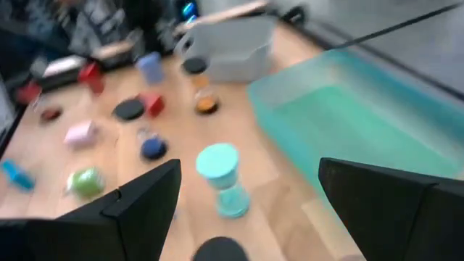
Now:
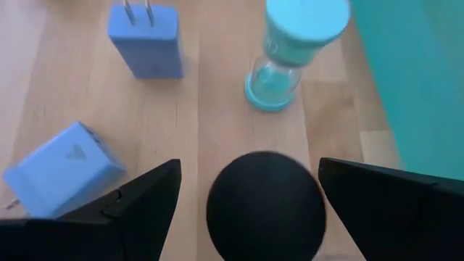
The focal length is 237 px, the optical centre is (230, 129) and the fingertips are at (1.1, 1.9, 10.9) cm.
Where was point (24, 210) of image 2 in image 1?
out of view
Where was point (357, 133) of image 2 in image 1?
[300, 208]
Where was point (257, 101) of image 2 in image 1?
[228, 213]
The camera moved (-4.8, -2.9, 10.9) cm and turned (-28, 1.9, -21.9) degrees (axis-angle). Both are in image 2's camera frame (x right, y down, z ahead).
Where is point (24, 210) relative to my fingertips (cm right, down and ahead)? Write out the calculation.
Match in image 1: out of view, so can't triangulate
Estimated depth ≈ 17.0 cm
Right of the camera ≈ -15.0 cm
Down from the camera ≈ 5.9 cm
From the fingertips = (right, down, depth) − fingertips = (-15.0, 5.9, 17.0) − (1.1, 1.9, 10.9) = (-16.1, 4.0, 6.1) cm
Between the fingers? no
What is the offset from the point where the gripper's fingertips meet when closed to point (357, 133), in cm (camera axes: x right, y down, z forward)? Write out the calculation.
Match in image 1: (300, 208)
Lens distortion: small
With the camera's turn undone = (300, 208) rotated by (28, -1.9, 21.9) degrees = (277, 109)
Parallax in x = 277 − 357 = -80 px
Pixels from centre = 277 − 230 = 47 px
Depth = (focal length × move right − pixels from centre × move ahead) / parallax = (237 × (-4.8) − 47 × 10.9) / (-80) = (-1137.6 − 512.3) / (-80) = -1649.9 / (-80) = 20.6 cm
Right of the camera = (x − centre x) × depth / focal length = (357 − 230) × 20.6 / 237 = 11.0 cm
Down from the camera = (y − centre y) × depth / focal length = (133 − 129) × 20.6 / 237 = 0.3 cm
From the fingertips = (right, down, depth) − fingertips = (11.0, 0.3, 20.6) − (1.1, 1.9, 10.9) = (9.9, -1.6, 9.7) cm
Between the fingers? no
